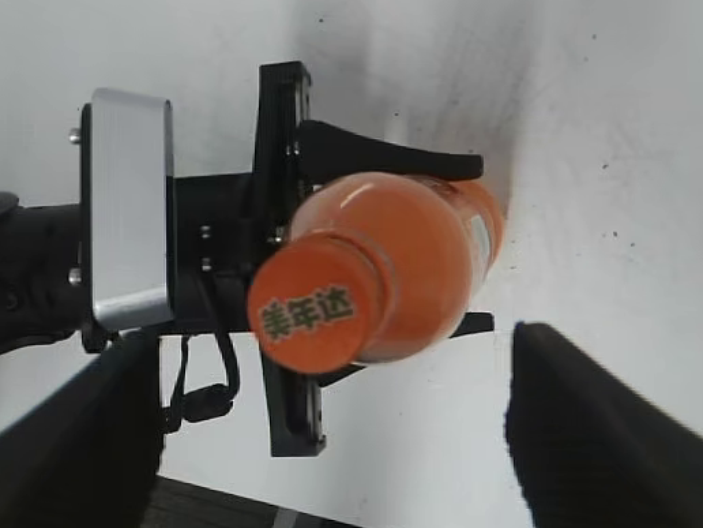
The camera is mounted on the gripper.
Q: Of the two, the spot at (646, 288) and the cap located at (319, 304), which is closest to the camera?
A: The cap located at (319, 304) sits closer.
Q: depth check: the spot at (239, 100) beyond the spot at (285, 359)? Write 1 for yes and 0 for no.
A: 1
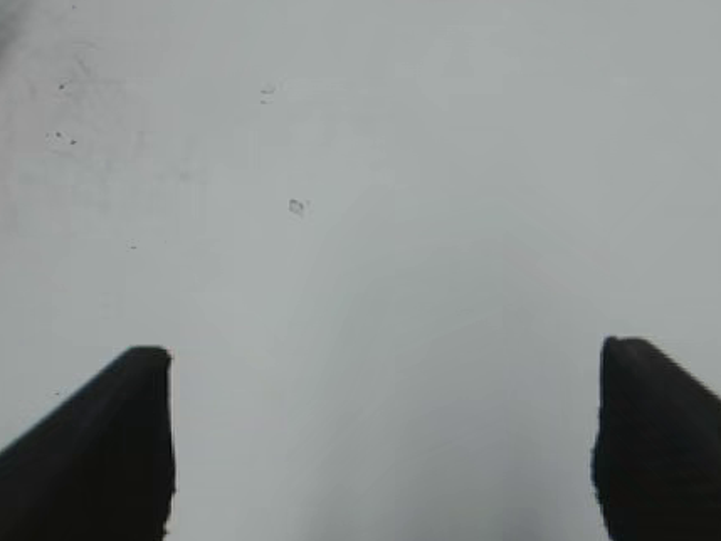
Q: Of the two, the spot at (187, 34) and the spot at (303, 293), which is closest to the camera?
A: The spot at (303, 293) sits closer.
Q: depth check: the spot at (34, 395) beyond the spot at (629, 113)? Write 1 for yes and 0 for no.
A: 0
